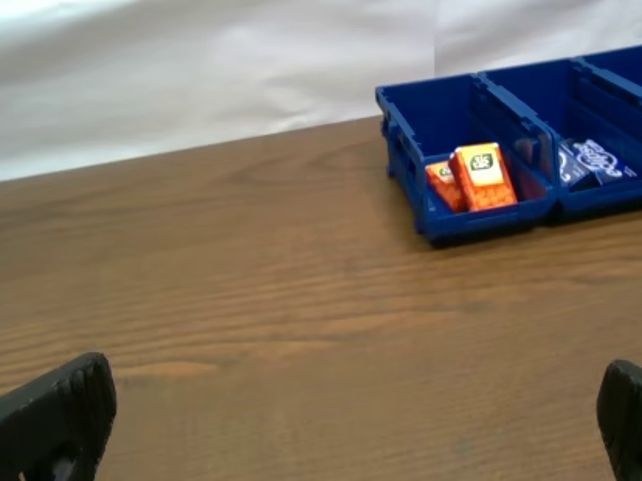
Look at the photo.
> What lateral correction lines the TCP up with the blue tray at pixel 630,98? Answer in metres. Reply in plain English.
The TCP must translate sideways to align with the blue tray at pixel 630,98, by 0.210 m right.
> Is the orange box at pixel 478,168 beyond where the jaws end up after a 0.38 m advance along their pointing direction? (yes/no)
no
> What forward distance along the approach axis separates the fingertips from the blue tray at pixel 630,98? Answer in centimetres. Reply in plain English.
Only counting the approach direction, the blue tray at pixel 630,98 is forward of the fingertip plane by 34.8 cm.
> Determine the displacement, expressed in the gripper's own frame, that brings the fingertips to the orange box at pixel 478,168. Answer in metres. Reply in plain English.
The TCP reaches the orange box at pixel 478,168 after a tool-frame translation of 0.084 m right, 0.078 m down and 0.301 m forward.
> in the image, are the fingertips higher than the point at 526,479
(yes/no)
Yes.
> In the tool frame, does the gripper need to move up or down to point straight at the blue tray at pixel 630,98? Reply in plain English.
In the gripper's frame, pointing straight at the blue tray at pixel 630,98 requires the gripper to move down.
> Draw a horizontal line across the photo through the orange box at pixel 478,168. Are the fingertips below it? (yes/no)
Yes.
